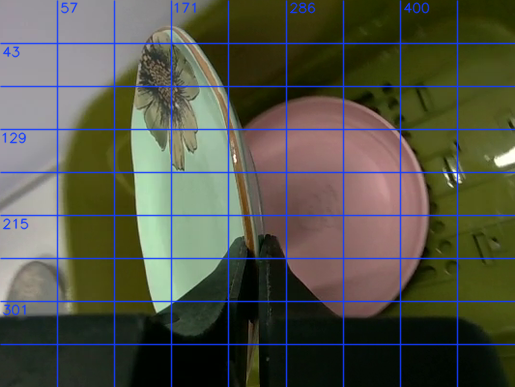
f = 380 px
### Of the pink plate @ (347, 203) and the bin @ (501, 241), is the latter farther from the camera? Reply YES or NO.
NO

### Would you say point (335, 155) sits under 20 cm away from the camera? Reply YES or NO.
NO

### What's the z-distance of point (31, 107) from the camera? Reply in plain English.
Close to 52.9 cm.

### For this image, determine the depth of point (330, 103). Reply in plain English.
Estimated at 31.6 cm.

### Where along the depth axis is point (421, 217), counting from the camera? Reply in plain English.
27.2 cm from the camera.

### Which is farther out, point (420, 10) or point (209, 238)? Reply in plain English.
The more distant is point (420, 10).

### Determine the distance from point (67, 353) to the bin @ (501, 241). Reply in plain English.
I get 29.0 cm.

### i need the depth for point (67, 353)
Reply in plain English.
Maybe 3.2 cm.

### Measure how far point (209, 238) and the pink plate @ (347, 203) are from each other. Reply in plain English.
That's roughly 14.3 cm.

